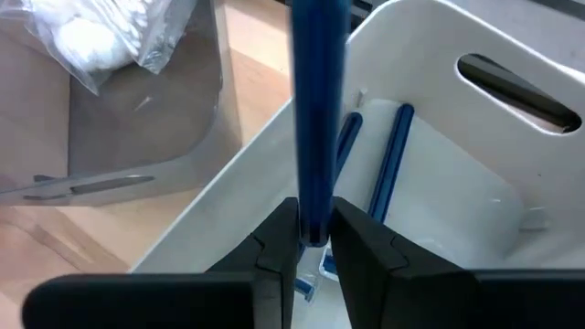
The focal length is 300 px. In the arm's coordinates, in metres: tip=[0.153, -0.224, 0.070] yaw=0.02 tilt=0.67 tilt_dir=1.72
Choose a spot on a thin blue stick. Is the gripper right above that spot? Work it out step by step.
Thin blue stick: pixel (314, 109)
Where the gripper would land: (319, 212)
Gap right in the image ≈ -0.001 m
Gap up in the image ≈ 0.016 m
Image right, in the arm's axes = (cos(yaw), sin(yaw)) = (cos(0.02), sin(0.02)) = (1.000, 0.020)
Image up, in the arm's axes = (-sin(yaw), cos(yaw)) = (-0.020, 1.000)
Move = gap right × image right + gap up × image up = -0.001 × (1.000, 0.020) + 0.016 × (-0.020, 1.000) = (-0.001, 0.016) m
Goal = tip + move = (0.153, -0.224) + (-0.001, 0.016) = (0.152, -0.208) m
Length of the move = √((-0.001)² + 0.016²) = 0.016 m
Lined up (within 0.02 m)? 0.016 < 0.02, so yes
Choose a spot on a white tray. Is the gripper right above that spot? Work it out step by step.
White tray: pixel (512, 210)
Where the gripper would land: (319, 212)
Gap right in the image ≈ 0.113 m
Gap up in the image ≈ 0.011 m
Image right, in the arm's axes = (cos(yaw), sin(yaw)) = (cos(0.02), sin(0.02)) = (1.000, 0.020)
Image up, in the arm's axes = (-sin(yaw), cos(yaw)) = (-0.020, 1.000)
Move = gap right × image right + gap up × image up = 0.113 × (1.000, 0.020) + 0.011 × (-0.020, 1.000) = (0.113, 0.013) m
Goal = tip + move = (0.153, -0.224) + (0.113, 0.013) = (0.266, -0.211) m
Length of the move = √(0.113² + 0.013²) = 0.114 m
Lined up (within 0.02 m)? 0.114 ≥ 0.02, so no
